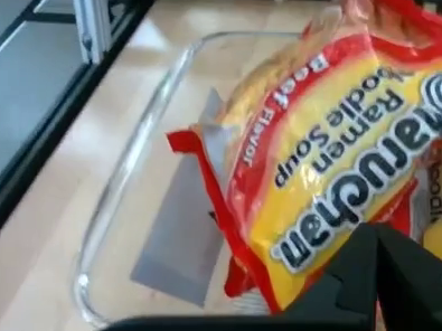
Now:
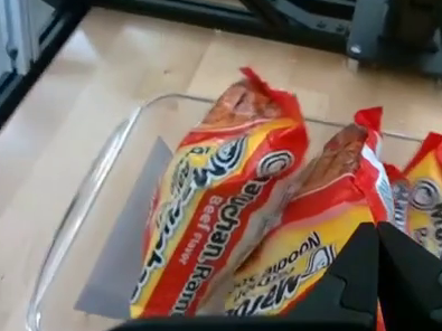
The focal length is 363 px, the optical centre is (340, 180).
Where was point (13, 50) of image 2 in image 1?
[88, 41]
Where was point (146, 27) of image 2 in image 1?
[207, 8]
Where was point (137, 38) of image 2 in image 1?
[201, 19]
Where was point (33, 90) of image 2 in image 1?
[106, 78]
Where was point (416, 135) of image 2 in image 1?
out of view
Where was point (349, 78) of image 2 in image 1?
hidden
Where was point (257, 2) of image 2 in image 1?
out of view
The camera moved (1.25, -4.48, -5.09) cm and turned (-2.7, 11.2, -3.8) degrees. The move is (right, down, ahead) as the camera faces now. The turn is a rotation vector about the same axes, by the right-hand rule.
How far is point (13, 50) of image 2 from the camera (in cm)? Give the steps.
Same point in image 1: (88, 41)
Lens distortion: small
Corrected for the turn = (88, 41) rotated by (2.7, -11.2, 3.8) degrees = (-30, -29)
Disparity in y = -29 - 50 = -79 px
Pixels from centre = -29 - 180 = -209 px
Depth = (focal length × move down - pixels from centre × move ahead) / disparity = (363 × (-4.48) - (-209) × (-5.09)) / (-79) = (-1626.24 - 1063.81) / (-79) = -2690.05 / (-79) = 34.1 cm
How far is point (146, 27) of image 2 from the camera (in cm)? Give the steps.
Same point in image 1: (207, 8)
Lens distortion: small
Corrected for the turn = (207, 8) rotated by (2.7, -11.2, 3.8) degrees = (129, -44)
Disparity in y = -44 - 27 = -71 px
Pixels from centre = -44 - 180 = -224 px
Depth = (focal length × move down - pixels from centre × move ahead) / disparity = (363 × (-4.48) - (-224) × (-5.09)) / (-71) = (-1626.24 - 1140.16) / (-71) = -2766.4 / (-71) = 39.0 cm
